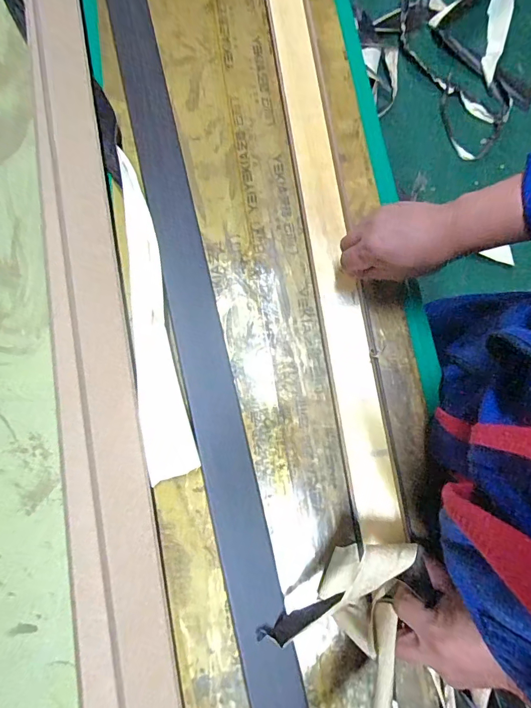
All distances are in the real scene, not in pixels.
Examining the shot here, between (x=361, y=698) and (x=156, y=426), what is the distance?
0.382 metres

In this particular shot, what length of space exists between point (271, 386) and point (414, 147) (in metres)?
1.430

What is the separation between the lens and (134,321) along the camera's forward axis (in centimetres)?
49.1

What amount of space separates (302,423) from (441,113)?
163.2 centimetres

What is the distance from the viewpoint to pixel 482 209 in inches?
14.38

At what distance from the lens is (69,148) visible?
506mm

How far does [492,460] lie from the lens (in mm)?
286

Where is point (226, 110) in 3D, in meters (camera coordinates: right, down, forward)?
(-0.057, -0.360, 0.568)

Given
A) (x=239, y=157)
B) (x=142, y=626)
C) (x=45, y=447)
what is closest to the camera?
(x=142, y=626)

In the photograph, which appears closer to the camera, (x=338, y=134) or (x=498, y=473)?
(x=498, y=473)

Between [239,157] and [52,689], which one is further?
[239,157]

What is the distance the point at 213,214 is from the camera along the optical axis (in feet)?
1.758

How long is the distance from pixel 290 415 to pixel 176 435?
0.464ft

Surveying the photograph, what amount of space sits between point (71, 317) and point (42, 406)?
0.415ft

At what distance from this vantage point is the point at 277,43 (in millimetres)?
583

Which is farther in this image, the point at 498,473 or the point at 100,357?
the point at 100,357

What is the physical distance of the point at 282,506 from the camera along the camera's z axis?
0.462 meters

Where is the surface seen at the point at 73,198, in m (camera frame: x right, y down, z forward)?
(-0.246, -0.199, 0.492)

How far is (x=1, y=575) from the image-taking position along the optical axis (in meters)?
0.450

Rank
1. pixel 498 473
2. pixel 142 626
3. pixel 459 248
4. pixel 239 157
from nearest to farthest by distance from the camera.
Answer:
pixel 498 473 → pixel 459 248 → pixel 142 626 → pixel 239 157

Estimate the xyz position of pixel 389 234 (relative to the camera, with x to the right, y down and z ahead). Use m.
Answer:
(0.129, -0.125, 0.399)

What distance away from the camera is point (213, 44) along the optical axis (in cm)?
59.2

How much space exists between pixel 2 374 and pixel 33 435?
90 millimetres
